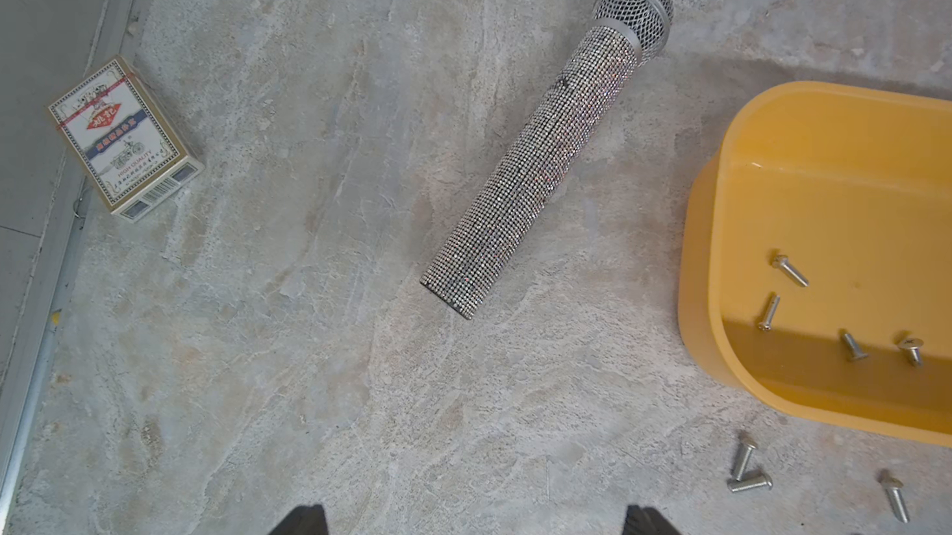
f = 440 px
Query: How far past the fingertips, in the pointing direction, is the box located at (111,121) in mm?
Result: 230
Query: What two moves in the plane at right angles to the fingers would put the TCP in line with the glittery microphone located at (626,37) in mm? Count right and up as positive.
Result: (89, 88)
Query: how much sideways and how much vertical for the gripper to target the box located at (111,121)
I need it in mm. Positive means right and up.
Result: (-235, 44)
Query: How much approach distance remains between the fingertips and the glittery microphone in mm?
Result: 229
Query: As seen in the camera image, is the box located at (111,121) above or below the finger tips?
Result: above
